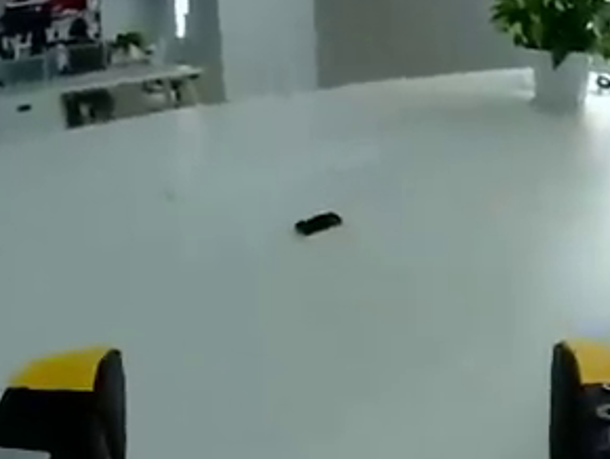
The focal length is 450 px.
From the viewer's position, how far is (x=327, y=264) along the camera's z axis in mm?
366

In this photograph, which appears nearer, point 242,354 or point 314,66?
point 242,354

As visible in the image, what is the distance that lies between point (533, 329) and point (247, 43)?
3133mm

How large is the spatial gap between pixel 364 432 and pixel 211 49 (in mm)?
3261

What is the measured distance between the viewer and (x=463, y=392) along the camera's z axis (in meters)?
0.226

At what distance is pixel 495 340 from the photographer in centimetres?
26.1

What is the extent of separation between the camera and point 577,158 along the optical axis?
556mm

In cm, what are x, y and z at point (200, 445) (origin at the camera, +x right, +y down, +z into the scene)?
(-5.3, 11.2, 20.5)

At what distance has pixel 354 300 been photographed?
31.8 cm

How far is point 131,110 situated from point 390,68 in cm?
238.2

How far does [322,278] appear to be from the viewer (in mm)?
348

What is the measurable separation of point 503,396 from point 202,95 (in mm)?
3498

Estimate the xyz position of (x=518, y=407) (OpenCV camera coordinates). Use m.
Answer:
(0.111, 0.101, 0.208)

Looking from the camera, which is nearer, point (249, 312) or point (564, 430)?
point (564, 430)

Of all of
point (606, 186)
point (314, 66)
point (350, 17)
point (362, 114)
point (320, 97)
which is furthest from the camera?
point (350, 17)

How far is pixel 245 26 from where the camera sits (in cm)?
294.5

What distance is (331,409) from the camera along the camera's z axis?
22.7cm

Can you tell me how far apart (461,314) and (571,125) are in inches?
25.69

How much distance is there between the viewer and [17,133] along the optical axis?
2116mm

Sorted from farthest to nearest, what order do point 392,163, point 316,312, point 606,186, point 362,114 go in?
point 362,114
point 392,163
point 606,186
point 316,312

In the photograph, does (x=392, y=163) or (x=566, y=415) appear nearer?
(x=566, y=415)

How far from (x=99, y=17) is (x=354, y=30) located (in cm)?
325.0

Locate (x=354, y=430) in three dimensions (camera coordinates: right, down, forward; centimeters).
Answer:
(2.4, 10.4, 21.2)
